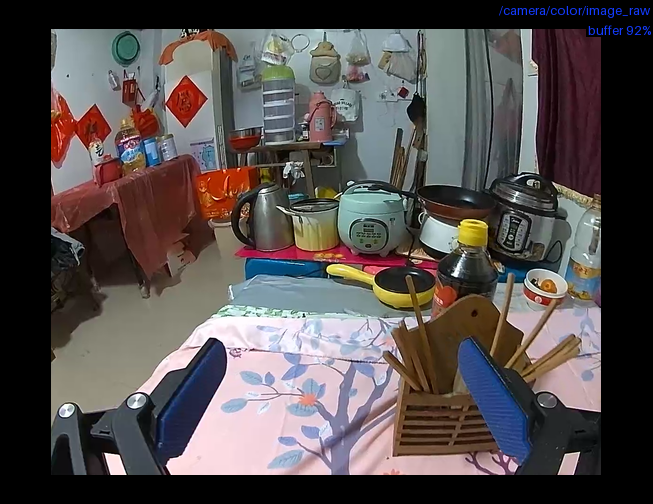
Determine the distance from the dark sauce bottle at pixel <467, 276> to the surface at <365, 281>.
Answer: Around 44.3 centimeters, point to point.
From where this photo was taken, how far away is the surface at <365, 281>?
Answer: 71.8 centimeters.
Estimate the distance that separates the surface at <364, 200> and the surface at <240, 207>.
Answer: The distance is about 41.2 centimeters.
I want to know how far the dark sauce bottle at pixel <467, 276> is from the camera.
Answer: Depth: 28.1 centimeters.
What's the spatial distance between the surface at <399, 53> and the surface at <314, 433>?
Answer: The distance is about 239.1 centimeters.
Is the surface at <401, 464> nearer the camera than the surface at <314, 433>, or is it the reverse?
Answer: That's the surface at <401, 464>.
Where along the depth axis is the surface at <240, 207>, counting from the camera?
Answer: Roughly 93.3 centimeters.
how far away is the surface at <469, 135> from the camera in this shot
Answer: Approximately 185.0 centimeters.
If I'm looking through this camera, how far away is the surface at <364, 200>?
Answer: Roughly 84.3 centimeters from the viewpoint.
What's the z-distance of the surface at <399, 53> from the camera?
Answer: The surface at <399, 53> sits about 180.4 centimeters away.
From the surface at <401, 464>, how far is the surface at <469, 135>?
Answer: They're about 218.3 centimeters apart.
